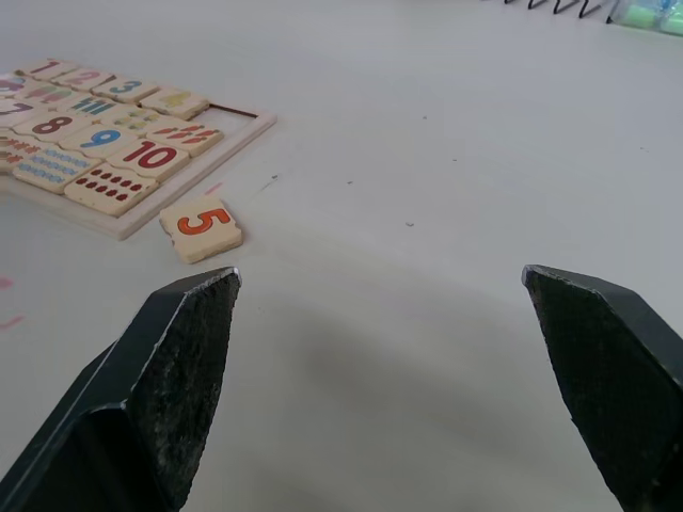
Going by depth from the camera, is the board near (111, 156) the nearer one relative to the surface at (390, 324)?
no
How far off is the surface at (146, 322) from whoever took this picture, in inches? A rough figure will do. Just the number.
3
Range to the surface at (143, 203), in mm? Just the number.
191
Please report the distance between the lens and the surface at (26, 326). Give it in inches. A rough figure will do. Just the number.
6
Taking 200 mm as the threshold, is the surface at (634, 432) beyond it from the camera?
no
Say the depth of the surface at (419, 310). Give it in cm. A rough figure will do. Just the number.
15
